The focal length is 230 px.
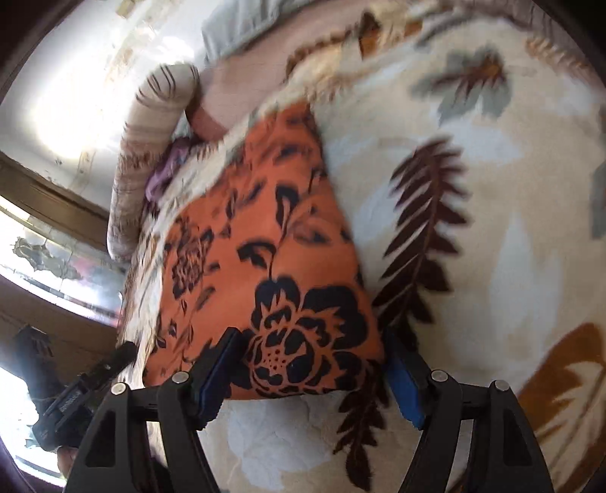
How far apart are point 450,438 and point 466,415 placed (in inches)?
0.95

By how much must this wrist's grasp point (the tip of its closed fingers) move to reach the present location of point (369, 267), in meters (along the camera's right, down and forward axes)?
(0.035, -0.036, 0.002)

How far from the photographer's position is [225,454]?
13.8 cm

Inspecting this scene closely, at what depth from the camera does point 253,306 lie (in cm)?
12.6

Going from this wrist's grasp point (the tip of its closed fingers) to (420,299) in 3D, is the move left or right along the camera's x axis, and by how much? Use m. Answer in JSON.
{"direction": "right", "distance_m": 0.054}

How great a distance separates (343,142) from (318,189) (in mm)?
86

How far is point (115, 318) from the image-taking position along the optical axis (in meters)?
0.856

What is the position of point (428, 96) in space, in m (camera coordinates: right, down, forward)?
(0.108, -0.151, 0.144)

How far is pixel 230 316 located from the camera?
0.138m

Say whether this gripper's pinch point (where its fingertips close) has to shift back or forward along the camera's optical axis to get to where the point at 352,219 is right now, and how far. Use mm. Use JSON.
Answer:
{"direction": "forward", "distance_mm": 28}

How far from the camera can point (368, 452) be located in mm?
83

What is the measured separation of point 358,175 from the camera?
17.0 cm

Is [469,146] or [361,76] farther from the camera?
[361,76]

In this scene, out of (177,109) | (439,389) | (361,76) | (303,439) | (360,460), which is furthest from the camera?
(177,109)

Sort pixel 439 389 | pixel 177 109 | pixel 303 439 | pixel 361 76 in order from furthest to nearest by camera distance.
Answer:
pixel 177 109, pixel 361 76, pixel 303 439, pixel 439 389

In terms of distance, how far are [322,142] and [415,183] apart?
0.130 meters

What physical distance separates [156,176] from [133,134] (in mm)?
176

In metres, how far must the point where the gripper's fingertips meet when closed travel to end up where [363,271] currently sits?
0.047

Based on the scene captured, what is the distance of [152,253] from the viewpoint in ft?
1.879

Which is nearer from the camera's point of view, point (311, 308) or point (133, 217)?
point (311, 308)

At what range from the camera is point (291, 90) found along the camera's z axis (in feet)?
1.148

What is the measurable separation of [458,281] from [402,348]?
0.137ft

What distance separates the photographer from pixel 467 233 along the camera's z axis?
97mm

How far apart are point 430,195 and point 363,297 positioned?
7.5cm

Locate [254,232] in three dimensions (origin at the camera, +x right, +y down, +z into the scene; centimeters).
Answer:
(-3.6, -2.4, 15.8)

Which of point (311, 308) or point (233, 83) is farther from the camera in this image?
point (233, 83)

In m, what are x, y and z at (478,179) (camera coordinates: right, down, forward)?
(0.098, -0.050, 0.099)
